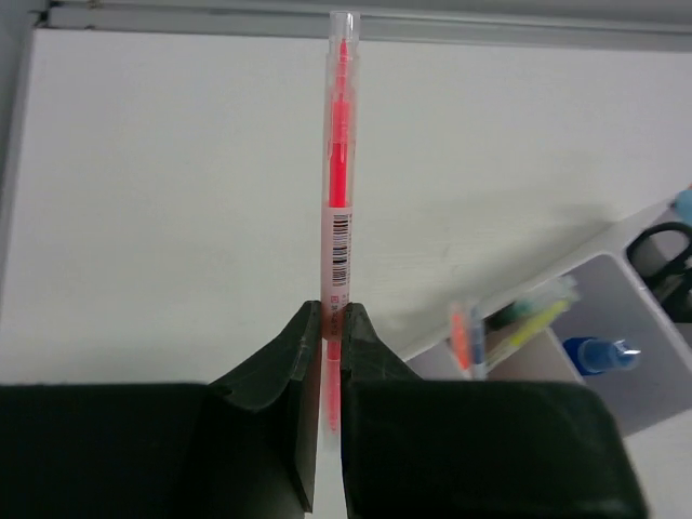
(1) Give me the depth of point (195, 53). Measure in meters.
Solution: 0.381 m
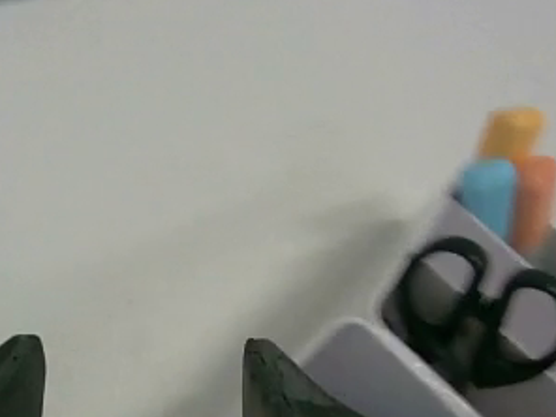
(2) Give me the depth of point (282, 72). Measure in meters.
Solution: 0.450 m
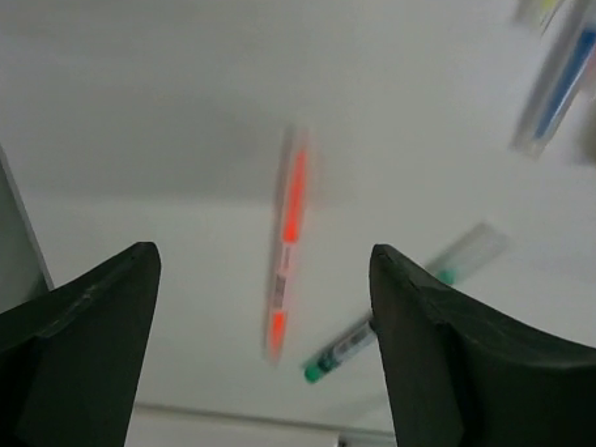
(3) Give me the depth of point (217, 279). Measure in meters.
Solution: 0.267 m
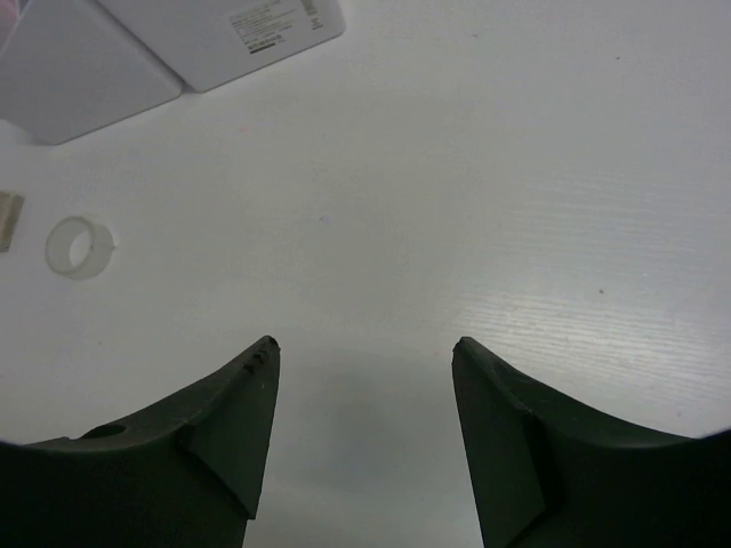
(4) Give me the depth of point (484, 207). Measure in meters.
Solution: 0.316 m
